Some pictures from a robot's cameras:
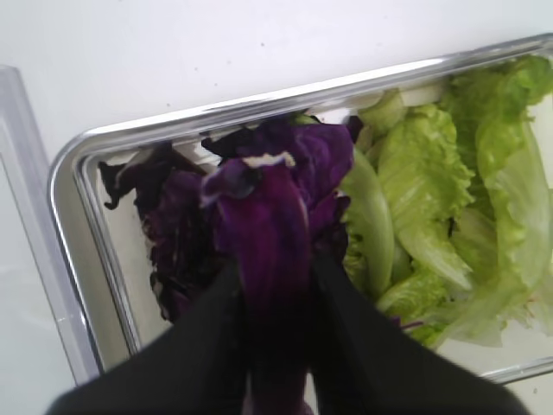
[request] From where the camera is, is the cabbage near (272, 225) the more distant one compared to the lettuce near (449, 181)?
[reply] No.
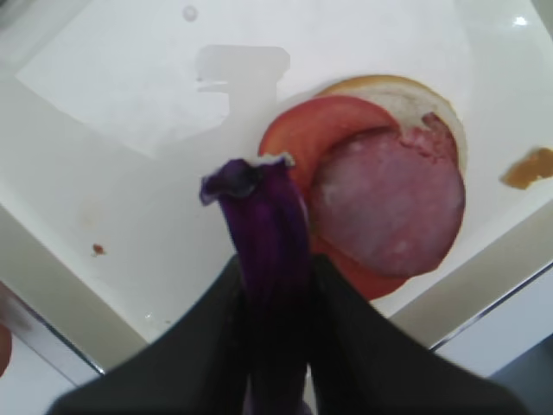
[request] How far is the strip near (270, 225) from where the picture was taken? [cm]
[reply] 10.0
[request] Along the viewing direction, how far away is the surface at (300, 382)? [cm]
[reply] 11.1
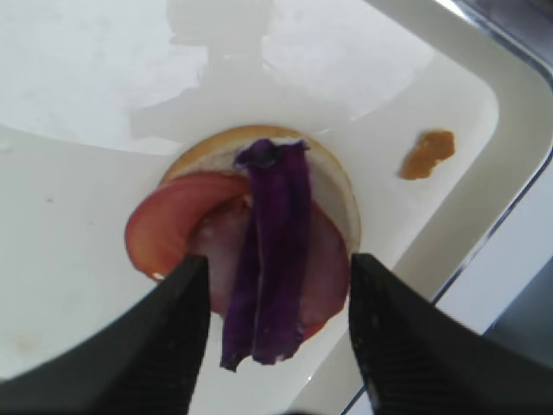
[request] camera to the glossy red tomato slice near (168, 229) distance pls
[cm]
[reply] 16.2
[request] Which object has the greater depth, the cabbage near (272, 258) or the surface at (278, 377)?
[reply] surface at (278, 377)
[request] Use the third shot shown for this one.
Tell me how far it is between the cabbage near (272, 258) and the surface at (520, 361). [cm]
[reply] 8.5
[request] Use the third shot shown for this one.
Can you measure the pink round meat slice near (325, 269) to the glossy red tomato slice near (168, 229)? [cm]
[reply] 6.1
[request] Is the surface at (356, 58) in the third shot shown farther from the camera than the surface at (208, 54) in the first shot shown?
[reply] No.
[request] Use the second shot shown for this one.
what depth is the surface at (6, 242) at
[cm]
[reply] 18.7
